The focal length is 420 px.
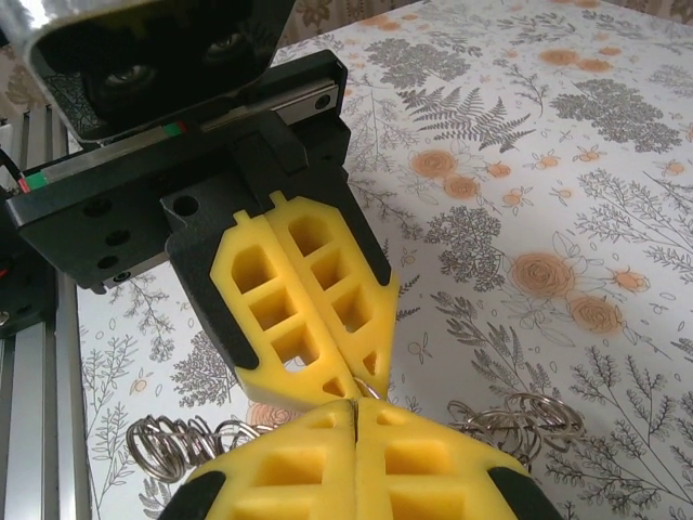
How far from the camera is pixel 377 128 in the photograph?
0.44 meters

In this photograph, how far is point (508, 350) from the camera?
0.26 m

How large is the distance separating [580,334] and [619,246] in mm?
84

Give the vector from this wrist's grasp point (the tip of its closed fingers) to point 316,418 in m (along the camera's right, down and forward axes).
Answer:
(-0.007, -0.005, -0.013)

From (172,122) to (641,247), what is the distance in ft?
1.02

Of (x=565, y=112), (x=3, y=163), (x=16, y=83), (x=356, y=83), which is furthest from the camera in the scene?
(x=16, y=83)

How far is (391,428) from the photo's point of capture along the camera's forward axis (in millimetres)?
76

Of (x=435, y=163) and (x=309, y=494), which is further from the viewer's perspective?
(x=435, y=163)

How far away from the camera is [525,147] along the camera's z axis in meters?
0.38

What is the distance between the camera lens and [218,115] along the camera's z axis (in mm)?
126

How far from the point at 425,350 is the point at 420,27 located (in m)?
0.50

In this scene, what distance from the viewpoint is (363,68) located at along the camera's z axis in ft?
1.74

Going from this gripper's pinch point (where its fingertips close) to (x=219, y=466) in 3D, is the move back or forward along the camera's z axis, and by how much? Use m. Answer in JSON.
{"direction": "back", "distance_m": 0.028}

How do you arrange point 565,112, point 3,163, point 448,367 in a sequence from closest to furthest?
point 448,367 → point 3,163 → point 565,112

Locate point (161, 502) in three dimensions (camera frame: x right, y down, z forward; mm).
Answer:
(-102, 132, 228)

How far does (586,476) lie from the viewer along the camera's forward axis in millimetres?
209

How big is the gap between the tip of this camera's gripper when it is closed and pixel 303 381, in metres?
0.02

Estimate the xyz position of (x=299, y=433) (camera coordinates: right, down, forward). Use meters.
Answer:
(-0.009, 0.031, 0.074)

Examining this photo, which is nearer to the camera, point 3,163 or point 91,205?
point 91,205

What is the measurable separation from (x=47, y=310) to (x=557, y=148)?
1.462ft

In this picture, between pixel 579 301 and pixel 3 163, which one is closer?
pixel 579 301

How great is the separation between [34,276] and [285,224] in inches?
13.23

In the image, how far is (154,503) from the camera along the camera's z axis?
0.23 meters

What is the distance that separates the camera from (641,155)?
35.6 centimetres

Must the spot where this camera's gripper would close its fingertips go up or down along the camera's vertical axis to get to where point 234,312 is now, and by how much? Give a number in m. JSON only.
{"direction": "up", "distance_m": 0.022}

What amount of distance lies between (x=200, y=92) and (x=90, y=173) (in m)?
0.04

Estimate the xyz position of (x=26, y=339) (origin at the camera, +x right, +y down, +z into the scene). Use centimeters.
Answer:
(-24.5, 6.1, 31.7)
